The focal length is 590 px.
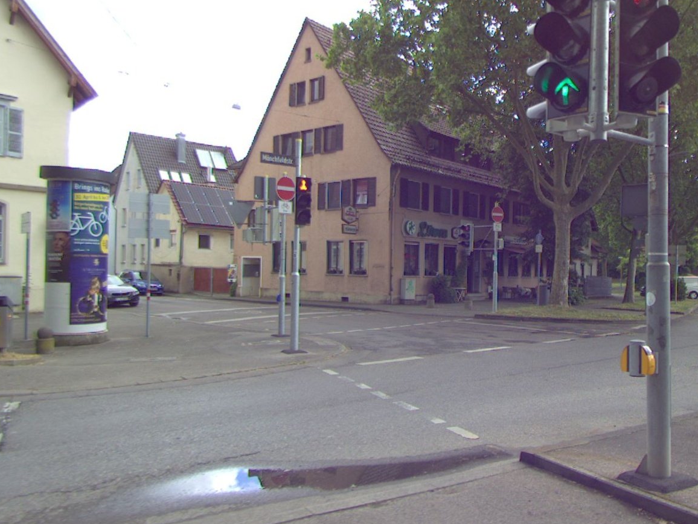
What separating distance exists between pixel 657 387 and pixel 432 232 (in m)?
22.9

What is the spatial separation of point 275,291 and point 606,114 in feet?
101

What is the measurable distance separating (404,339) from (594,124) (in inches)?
417

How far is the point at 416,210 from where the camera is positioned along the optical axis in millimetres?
29762

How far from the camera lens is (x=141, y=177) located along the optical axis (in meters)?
49.2

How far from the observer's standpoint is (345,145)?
30.1m

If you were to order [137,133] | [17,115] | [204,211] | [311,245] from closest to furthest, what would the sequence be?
[17,115] < [311,245] < [204,211] < [137,133]

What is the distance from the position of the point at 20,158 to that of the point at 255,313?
10.2 meters

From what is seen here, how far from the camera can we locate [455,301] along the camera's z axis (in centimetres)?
2755

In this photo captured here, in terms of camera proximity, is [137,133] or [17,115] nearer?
[17,115]

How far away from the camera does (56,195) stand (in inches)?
604

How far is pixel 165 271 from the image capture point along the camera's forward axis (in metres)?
42.0

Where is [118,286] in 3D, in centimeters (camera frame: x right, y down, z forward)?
(-986, 105, 2743)

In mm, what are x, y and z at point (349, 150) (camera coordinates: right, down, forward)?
(85, -5339, 29927)

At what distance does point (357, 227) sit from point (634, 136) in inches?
1004

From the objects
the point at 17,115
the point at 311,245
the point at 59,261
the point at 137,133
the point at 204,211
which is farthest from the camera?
the point at 137,133

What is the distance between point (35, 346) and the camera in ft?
45.6

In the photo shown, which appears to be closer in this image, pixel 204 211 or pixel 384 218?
pixel 384 218

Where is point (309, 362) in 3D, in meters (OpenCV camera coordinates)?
(-0.63, 1.62, 10.10)

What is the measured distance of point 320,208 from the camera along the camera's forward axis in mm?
31245

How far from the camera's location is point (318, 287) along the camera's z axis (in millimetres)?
31252

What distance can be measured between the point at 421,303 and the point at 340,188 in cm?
754

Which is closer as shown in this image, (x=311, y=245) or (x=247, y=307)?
(x=247, y=307)
